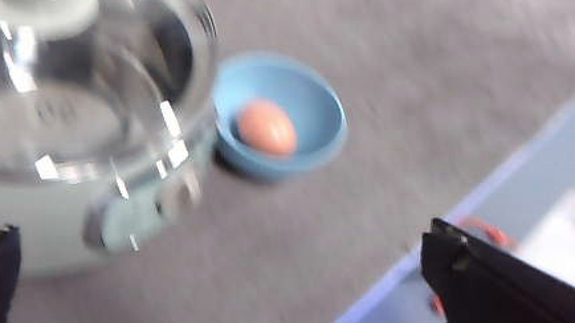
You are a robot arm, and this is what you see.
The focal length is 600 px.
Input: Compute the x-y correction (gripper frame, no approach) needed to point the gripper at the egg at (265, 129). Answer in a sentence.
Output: In the gripper's own frame, pointing the fingers straight at the egg at (265, 129) calls for a shift of 3.4 centimeters to the right and 11.2 centimeters down.
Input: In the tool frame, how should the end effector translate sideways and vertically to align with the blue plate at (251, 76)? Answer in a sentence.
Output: You'd move 2.4 centimeters to the right and 8.2 centimeters down.
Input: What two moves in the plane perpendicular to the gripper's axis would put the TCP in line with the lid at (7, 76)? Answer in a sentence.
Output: The in-plane displacement from the gripper axis to the lid at (7, 76) amounts to 15.9 centimeters to the left and 5.3 centimeters down.
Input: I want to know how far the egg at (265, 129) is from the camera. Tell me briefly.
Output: Roughly 50.3 centimeters from the viewpoint.
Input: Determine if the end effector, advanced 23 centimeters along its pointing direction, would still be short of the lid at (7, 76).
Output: Yep
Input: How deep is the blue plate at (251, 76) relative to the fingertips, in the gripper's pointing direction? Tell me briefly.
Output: About 40.9 centimeters.
